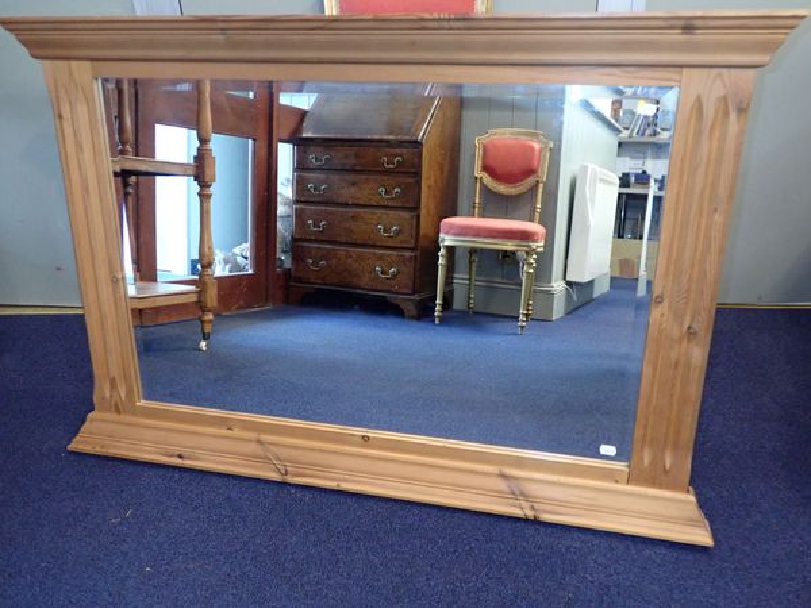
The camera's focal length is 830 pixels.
Input: How long is the mirror frame base shelf at column 404, row 469 in actual size?
Output: 1.0 meters.
